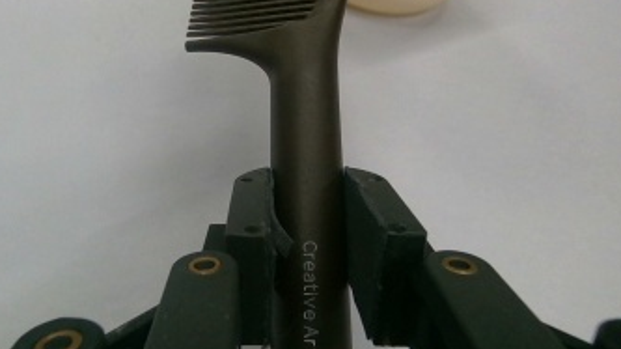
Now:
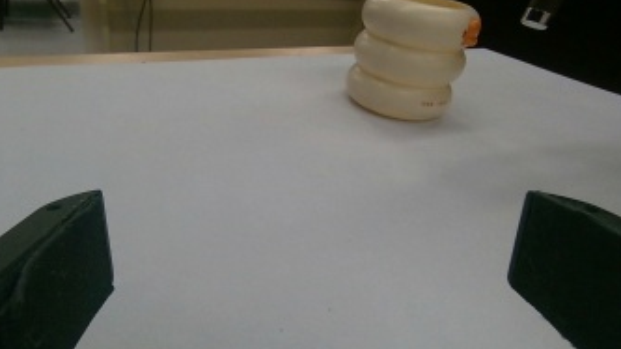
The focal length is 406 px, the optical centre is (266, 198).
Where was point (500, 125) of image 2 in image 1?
[534, 12]
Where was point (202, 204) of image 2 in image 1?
out of view
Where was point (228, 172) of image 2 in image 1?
[57, 176]
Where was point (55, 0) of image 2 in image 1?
out of view
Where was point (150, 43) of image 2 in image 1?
out of view
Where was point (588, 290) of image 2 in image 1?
on the gripper
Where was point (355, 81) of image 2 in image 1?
out of view
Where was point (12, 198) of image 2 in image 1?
out of view
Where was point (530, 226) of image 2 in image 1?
on the gripper
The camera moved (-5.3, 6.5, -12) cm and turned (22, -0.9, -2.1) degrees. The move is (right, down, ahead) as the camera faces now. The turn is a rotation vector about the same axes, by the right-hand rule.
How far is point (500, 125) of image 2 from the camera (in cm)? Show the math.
Same point in image 1: (534, 12)
Lens distortion: small
With the camera's turn undone = (534, 12) rotated by (-22, 0.9, 2.1) degrees = (523, 187)
Disparity in y = 187 - 125 = 62 px
Pixels from centre = 187 - 198 = -11 px
Depth = (focal length * move down - pixels from centre * move ahead) / disparity = (406 * 6.5 - (-11) * (-12)) / 62 = (2639 - 132) / 62 = 2507 / 62 = 40.4 cm
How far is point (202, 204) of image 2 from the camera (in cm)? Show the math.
Same point in image 1: out of view, so can't triangulate
Depth by eye ~ 23.5 cm
